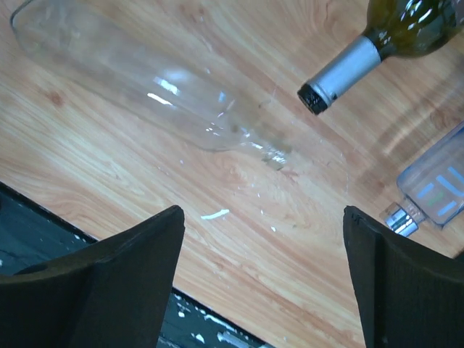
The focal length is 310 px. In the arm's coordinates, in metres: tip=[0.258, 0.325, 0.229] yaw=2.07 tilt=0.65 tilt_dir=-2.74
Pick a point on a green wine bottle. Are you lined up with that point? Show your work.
Green wine bottle: pixel (413, 25)
Where the gripper would land, going straight down: (256, 149)
Error right in the picture ≈ 0.116 m
Error up in the picture ≈ 0.109 m
Picture right, in the arm's axes = (cos(yaw), sin(yaw)) = (cos(2.07), sin(2.07)) = (-0.479, 0.878)
Picture up, in the arm's axes = (-sin(yaw), cos(yaw)) = (-0.878, -0.479)
Move = error right · picture right + error up · picture up = 0.116 · (-0.479, 0.878) + 0.109 · (-0.878, -0.479) = (-0.151, 0.050) m
Target = tip + move = (0.258, 0.325) + (-0.151, 0.050) = (0.107, 0.375) m
Distance to move = √((-0.151)² + 0.050²) = 0.159 m
Lined up (within 0.02 m)? 0.159 ≥ 0.02, so no
